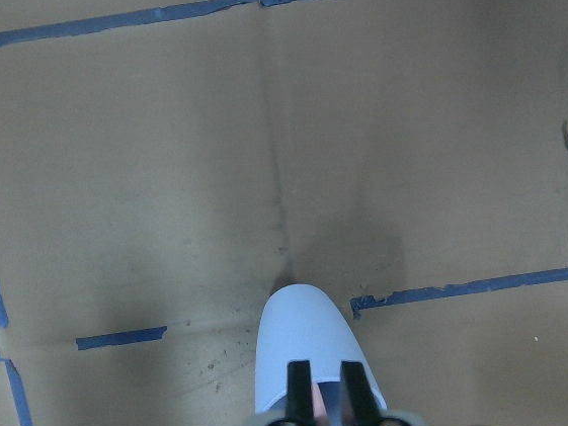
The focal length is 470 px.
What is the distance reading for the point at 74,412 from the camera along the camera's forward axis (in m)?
0.384

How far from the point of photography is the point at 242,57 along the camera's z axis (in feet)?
1.132

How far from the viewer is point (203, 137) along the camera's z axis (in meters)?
0.353

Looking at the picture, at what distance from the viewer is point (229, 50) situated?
1.130 feet

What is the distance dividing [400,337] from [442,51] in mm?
224

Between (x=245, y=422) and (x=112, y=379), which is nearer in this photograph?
(x=245, y=422)

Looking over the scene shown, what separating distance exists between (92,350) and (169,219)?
0.411 feet

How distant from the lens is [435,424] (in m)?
0.386

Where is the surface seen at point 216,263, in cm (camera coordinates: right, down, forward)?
(-5.3, 4.0, 36.7)

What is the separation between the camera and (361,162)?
356 mm

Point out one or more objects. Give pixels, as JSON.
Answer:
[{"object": "cup", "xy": [326, 394]}]

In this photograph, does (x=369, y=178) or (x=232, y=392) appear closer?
(x=369, y=178)

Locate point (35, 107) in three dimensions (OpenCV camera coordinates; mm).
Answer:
(-183, -78, 350)

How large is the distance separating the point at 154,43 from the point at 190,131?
0.068 meters

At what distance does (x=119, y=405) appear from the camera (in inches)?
15.10

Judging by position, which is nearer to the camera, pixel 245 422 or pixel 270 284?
pixel 245 422

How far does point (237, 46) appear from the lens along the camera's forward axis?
344 millimetres

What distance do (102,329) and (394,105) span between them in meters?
0.286
